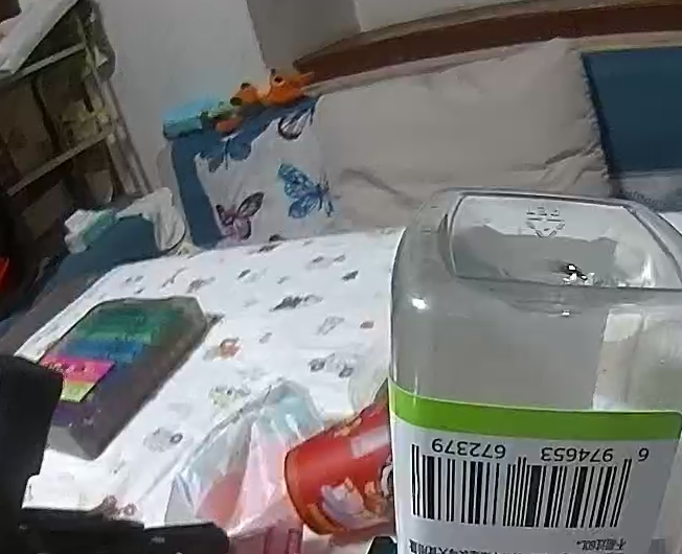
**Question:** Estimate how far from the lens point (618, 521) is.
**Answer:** approximately 7.4 centimeters

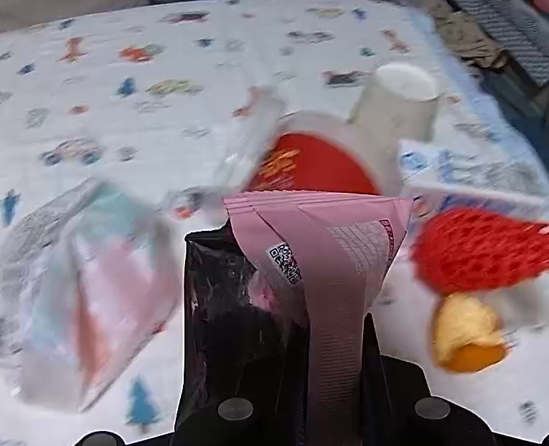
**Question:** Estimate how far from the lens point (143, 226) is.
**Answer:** approximately 25.0 centimeters

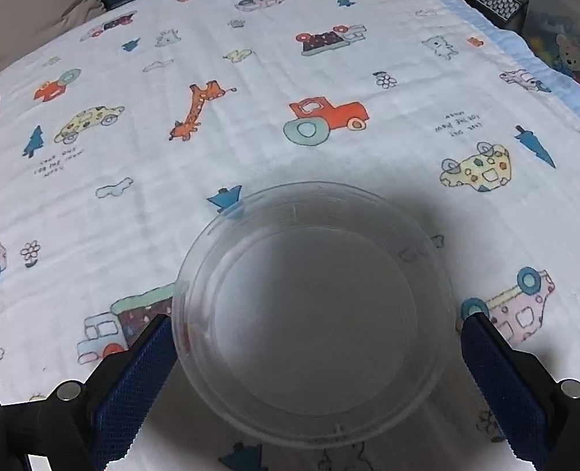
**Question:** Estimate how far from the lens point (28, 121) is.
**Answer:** approximately 20.0 centimeters

